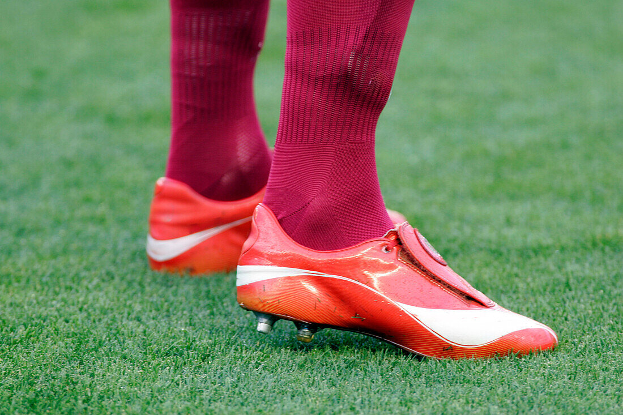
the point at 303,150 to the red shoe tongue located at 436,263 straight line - 6.0 inches.
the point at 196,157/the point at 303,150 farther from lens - The point at 196,157.
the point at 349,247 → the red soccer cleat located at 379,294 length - 2.0 inches.
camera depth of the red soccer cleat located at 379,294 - 30.6 inches.
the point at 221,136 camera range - 39.4 inches.
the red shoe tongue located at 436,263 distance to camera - 31.4 inches.
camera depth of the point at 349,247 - 31.4 inches.
